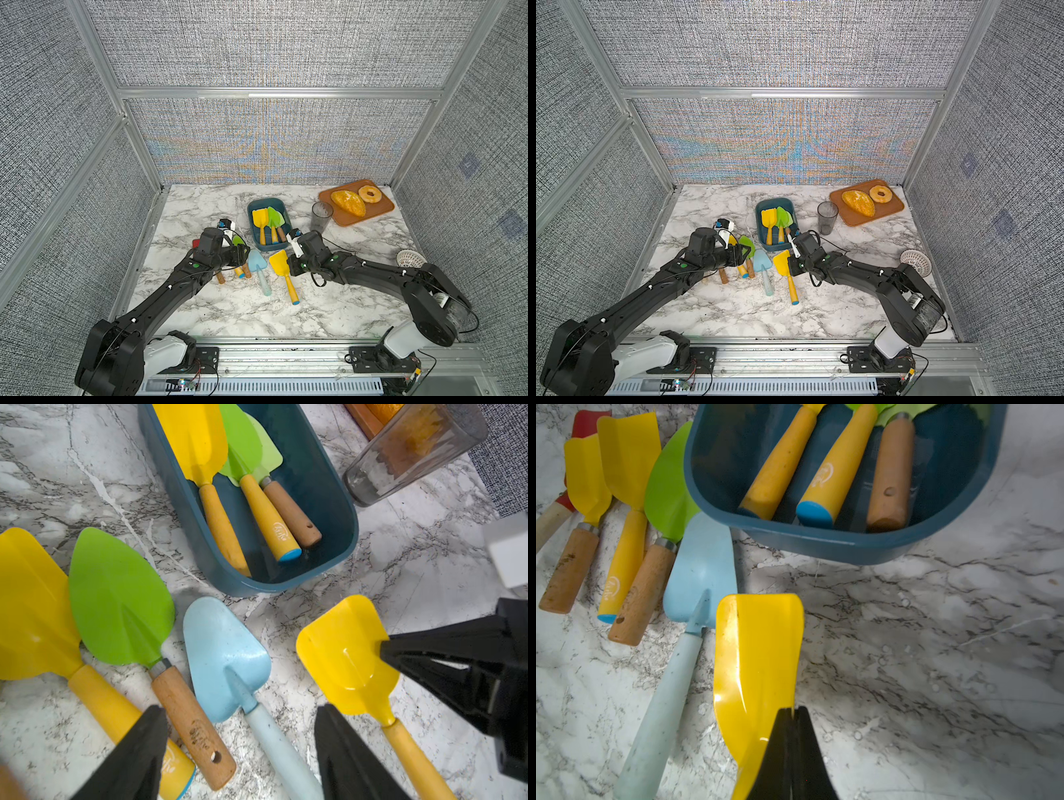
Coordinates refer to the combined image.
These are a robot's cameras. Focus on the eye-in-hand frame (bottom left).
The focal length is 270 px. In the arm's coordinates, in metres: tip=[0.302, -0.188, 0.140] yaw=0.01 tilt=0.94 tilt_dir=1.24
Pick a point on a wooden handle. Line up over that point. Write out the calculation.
Wooden handle: pixel (291, 515)
Where the gripper would land: (173, 701)
Error right in the picture ≈ 0.107 m
Error up in the picture ≈ 0.162 m
Picture right, in the arm's axes = (cos(yaw), sin(yaw)) = (cos(0.01), sin(0.01)) = (1.000, 0.010)
Picture up, in the arm's axes = (-sin(yaw), cos(yaw)) = (-0.010, 1.000)
Move = error right × picture right + error up × picture up = 0.107 × (1.000, 0.010) + 0.162 × (-0.010, 1.000) = (0.105, 0.163) m
Goal = tip + move = (0.302, -0.188) + (0.105, 0.163) = (0.407, -0.025) m
Length of the move = √(0.105² + 0.163²) = 0.194 m
Lined up to begin with (within 0.02 m)? 0.194 ≥ 0.02, so no
